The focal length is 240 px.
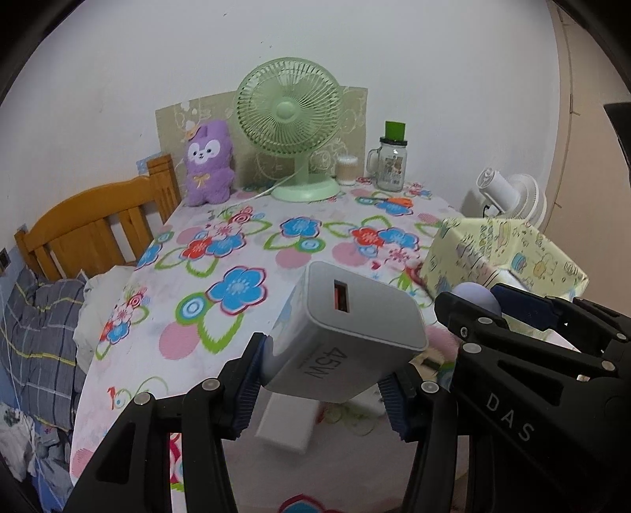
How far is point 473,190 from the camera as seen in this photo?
0.780 metres

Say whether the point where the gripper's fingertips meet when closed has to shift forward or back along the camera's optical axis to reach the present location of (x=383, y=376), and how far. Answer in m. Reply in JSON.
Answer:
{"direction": "back", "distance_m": 0.046}

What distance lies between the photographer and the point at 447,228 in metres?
0.237

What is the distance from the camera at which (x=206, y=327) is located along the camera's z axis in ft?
0.846

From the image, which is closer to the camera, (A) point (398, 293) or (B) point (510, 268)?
(A) point (398, 293)

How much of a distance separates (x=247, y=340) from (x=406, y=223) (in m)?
0.367

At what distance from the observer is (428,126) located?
0.611 meters

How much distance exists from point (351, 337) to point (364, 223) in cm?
40.8

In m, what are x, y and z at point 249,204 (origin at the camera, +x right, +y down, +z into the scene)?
(-0.161, -0.167, 0.533)

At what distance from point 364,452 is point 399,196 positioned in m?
0.565

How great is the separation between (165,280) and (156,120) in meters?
0.502

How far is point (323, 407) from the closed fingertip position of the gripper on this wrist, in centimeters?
9.9

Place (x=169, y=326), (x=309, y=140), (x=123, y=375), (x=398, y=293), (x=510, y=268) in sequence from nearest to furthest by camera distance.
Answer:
1. (x=398, y=293)
2. (x=123, y=375)
3. (x=169, y=326)
4. (x=510, y=268)
5. (x=309, y=140)

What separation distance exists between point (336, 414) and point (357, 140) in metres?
0.680

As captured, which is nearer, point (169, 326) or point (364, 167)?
point (169, 326)

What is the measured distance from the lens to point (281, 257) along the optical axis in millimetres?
363

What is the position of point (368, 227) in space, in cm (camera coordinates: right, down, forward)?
(9.3, -8.8, 43.2)

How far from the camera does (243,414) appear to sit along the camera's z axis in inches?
2.88

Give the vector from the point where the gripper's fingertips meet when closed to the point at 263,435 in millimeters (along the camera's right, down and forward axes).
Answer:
(-41, 84, 18)

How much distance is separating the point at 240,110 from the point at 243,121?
0.026 metres

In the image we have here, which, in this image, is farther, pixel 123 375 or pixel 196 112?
pixel 196 112

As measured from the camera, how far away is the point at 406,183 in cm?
65.3

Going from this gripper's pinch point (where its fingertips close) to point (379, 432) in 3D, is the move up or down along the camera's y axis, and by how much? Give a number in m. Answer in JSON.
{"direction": "down", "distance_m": 0.096}

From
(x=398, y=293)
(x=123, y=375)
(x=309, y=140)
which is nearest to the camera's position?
(x=398, y=293)

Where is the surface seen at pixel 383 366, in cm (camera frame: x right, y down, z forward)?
(2.3, 3.1, 7.8)

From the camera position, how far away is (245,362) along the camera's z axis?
8.9cm

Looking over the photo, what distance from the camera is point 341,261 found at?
351mm
